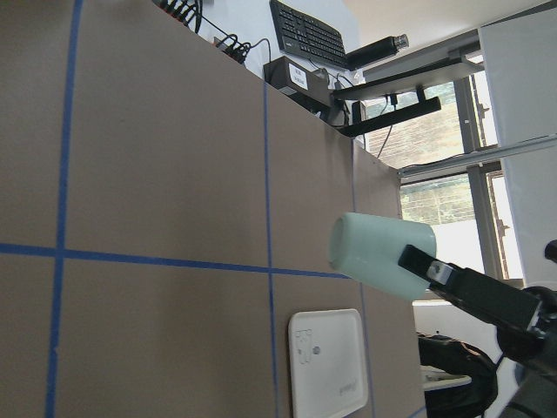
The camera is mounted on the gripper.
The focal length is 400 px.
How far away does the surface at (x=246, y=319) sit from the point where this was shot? The camera is 69.9 cm from the surface at (x=246, y=319).
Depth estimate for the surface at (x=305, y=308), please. Somewhere near 84.7 cm.
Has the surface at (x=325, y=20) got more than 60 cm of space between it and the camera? Yes
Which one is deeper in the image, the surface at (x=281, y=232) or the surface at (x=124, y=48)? The surface at (x=281, y=232), I'd say.
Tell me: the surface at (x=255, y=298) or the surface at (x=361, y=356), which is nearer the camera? The surface at (x=255, y=298) is nearer the lens.
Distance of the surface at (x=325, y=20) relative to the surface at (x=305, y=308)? Around 105.5 cm.
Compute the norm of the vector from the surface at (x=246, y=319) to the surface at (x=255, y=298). approx 4.2 cm
